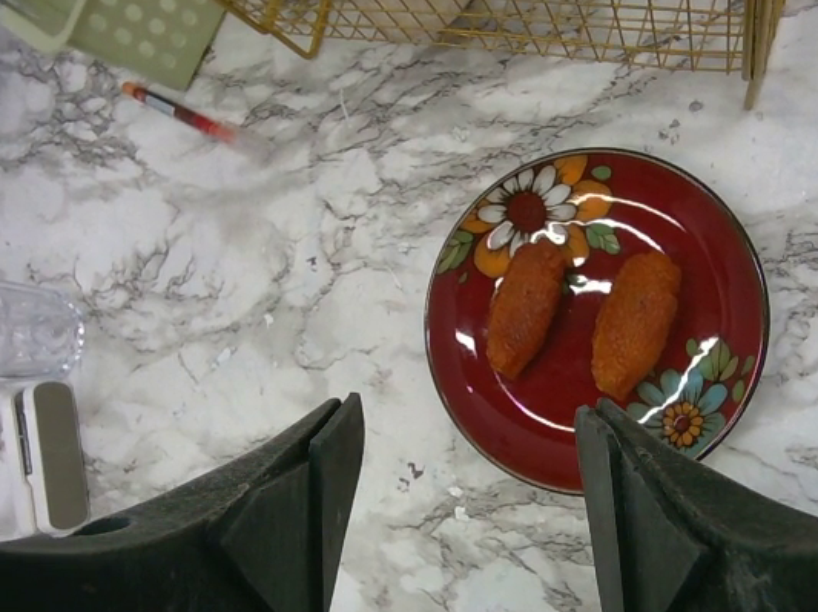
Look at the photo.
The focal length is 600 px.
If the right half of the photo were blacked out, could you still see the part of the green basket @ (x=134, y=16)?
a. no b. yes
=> b.
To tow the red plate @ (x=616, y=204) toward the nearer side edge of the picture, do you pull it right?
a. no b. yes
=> b.
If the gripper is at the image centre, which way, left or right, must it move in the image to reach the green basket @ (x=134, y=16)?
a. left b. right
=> a.
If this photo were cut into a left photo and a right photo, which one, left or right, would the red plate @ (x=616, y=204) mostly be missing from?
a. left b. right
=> a.
